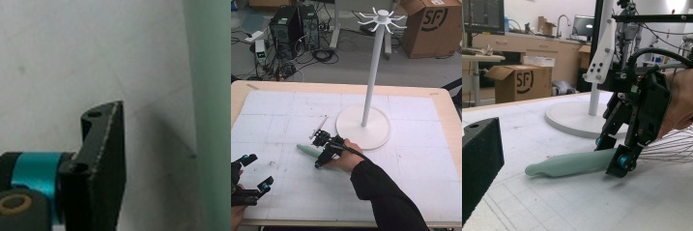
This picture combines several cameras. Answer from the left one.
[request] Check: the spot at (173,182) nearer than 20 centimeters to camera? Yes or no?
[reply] yes
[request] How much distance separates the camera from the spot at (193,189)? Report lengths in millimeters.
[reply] 110 millimeters
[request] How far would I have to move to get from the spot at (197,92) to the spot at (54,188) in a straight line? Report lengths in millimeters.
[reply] 36 millimeters
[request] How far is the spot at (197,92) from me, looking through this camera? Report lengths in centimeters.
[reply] 8.5 centimeters
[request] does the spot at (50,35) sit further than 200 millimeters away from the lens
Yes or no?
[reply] no
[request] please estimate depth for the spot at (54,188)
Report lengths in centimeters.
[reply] 7.5 centimeters
